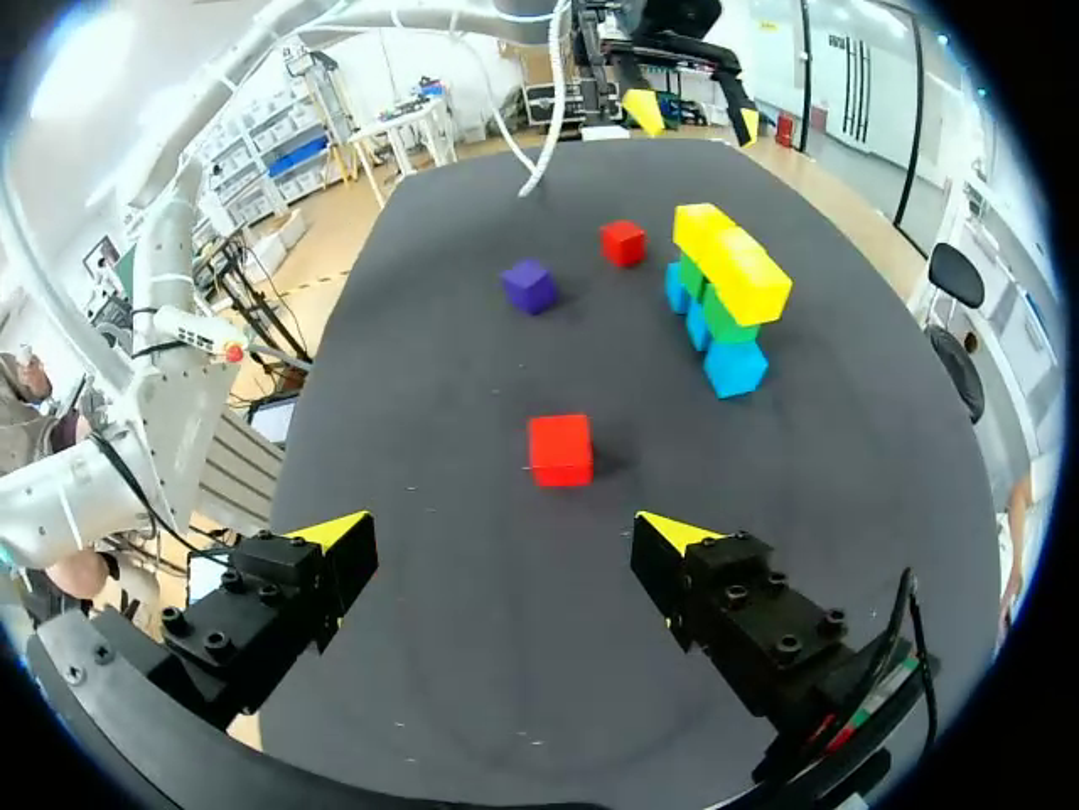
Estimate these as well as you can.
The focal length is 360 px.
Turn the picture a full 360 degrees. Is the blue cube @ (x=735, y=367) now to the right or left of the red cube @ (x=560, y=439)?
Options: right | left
right
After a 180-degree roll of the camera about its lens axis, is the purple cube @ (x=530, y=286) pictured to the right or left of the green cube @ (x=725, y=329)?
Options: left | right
right
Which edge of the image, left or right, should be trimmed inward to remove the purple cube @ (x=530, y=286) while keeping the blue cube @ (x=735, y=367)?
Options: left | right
left
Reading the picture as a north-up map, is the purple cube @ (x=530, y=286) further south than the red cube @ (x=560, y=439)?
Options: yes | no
no
